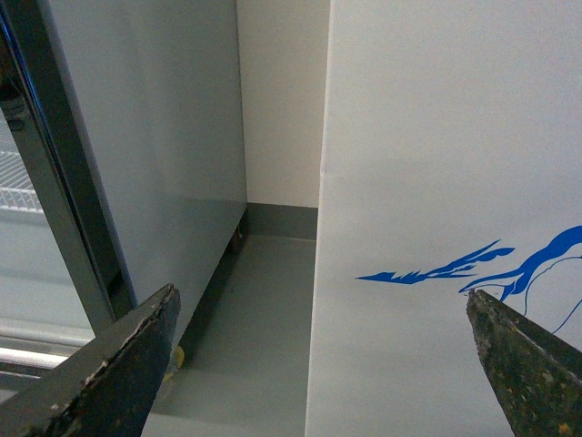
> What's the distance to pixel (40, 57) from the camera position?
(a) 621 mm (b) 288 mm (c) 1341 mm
(b)
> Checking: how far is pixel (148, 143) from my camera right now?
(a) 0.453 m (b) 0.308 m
(a)
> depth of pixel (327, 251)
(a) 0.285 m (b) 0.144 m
(a)
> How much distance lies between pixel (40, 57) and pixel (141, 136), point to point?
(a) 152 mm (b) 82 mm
(a)
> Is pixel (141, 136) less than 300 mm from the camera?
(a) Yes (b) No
(b)
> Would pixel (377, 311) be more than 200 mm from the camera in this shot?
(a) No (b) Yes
(b)
